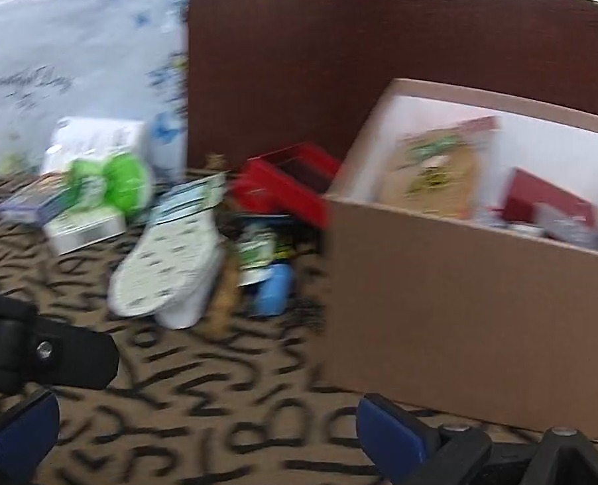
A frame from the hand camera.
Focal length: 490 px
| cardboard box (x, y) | (507, 326) |
